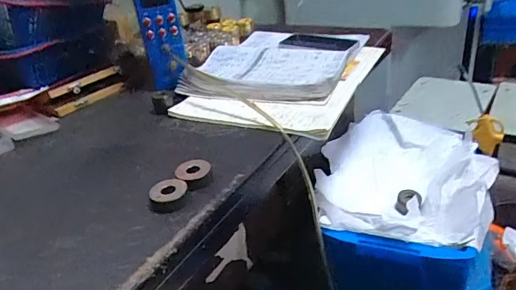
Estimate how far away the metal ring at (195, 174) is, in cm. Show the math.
Edges: (173, 173), (212, 173)
Real span: about 4.4 cm
Apparent span = 212 - 173 = 39 px
Focal length: about 420 px
Depth = focal length * real span / apparent span = 420 * 4.4 / 39 = 47.4 cm
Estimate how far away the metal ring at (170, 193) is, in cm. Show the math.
Edges: (148, 193), (186, 193)
Real span: about 4.1 cm
Apparent span = 186 - 148 = 38 px
Depth = focal length * real span / apparent span = 420 * 4.1 / 38 = 45.3 cm
